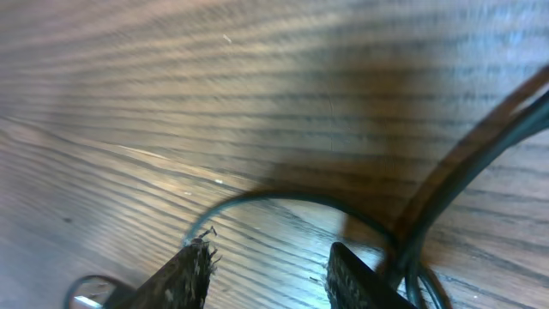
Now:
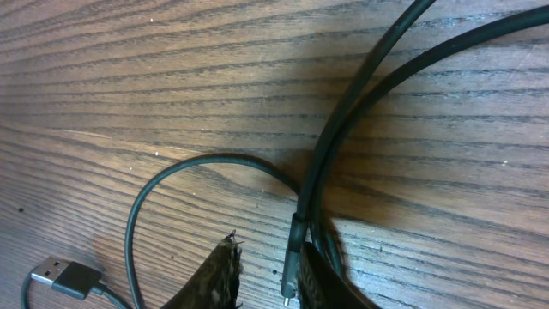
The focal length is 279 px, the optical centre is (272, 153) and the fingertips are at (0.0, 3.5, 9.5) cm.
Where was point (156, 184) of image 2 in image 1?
[216, 213]
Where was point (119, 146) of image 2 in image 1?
[177, 169]
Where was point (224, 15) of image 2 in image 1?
[315, 39]
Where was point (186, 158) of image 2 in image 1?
[253, 190]
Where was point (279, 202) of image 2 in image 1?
[358, 250]
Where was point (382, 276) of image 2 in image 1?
out of view
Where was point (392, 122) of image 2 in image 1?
[516, 177]
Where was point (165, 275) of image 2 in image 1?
[216, 307]
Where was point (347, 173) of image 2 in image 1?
[450, 228]
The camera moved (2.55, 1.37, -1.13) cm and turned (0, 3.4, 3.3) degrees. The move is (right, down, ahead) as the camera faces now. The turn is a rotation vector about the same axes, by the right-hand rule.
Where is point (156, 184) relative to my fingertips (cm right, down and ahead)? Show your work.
Match in image 1: (216, 213)
Lens distortion: small
With the camera's turn undone = (216, 213) rotated by (0, -3.4, -3.3) degrees = (202, 217)
Shift in x = 202 − 156 = 46 px
Pixels from centre = 202 − 272 = -70 px
Depth = (focal length × move right − pixels from centre × move ahead) / shift = (279 × 2.55 − (-70) × (-1.13)) / 46 = (711.45 − 79.1) / 46 = 632.35 / 46 = 13.7 cm
Right of the camera = (x − centre x) × depth / focal length = (156 − 272) × 13.7 / 279 = -5.7 cm
Down from the camera = (y − centre y) × depth / focal length = (184 − 153) × 13.7 / 279 = 1.5 cm
Offset = (right, down, depth) − fingertips = (-5.7, 1.5, 13.7) − (0.0, 3.5, 9.5) = (-5.7, -2.0, 4.2) cm
Between the fingers? no
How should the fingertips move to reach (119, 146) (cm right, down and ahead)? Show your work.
Match in image 1: (177, 169)
Lens distortion: small
With the camera's turn undone = (177, 169) rotated by (0, -3.4, -3.3) degrees = (159, 175)
Shift in x = 159 − 119 = 40 px
Pixels from centre = 159 − 272 = -113 px
Depth = (focal length × move right − pixels from centre × move ahead) / shift = (279 × 2.55 − (-113) × (-1.13)) / 40 = (711.45 − 127.69) / 40 = 583.76 / 40 = 14.6 cm
Right of the camera = (x − centre x) × depth / focal length = (119 − 272) × 14.6 / 279 = -8.0 cm
Down from the camera = (y − centre y) × depth / focal length = (146 − 153) × 14.6 / 279 = -0.4 cm
Offset = (right, down, depth) − fingertips = (-8.0, -0.4, 14.6) − (0.0, 3.5, 9.5) = (-8.0, -3.9, 5.1) cm
Between the fingers? no
